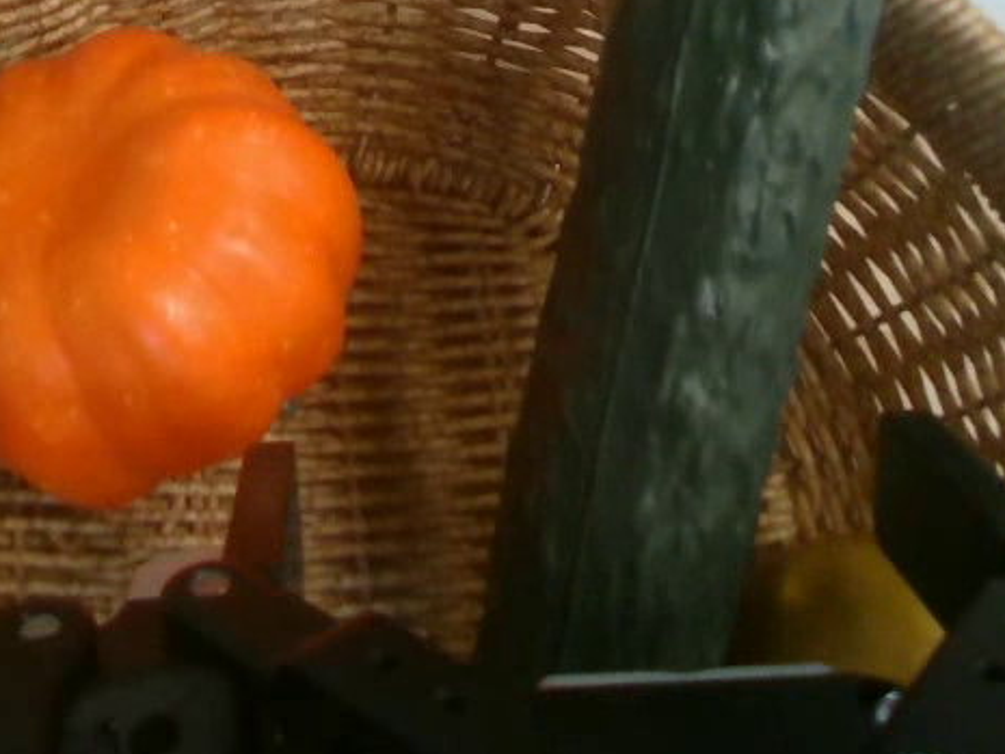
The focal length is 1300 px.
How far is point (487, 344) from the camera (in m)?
0.258
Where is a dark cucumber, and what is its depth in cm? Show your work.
Location: (740, 39)
Endpoints: (581, 178), (824, 236)
Apparent size = √((824 − 581)² + (236 − 178)²) = 250 px
True size ≈ 3.5 cm
Depth = focal length × true size / apparent size = 1300 × 3.5 / 250 = 18.2 cm
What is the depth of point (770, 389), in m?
0.182
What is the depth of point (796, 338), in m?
0.186
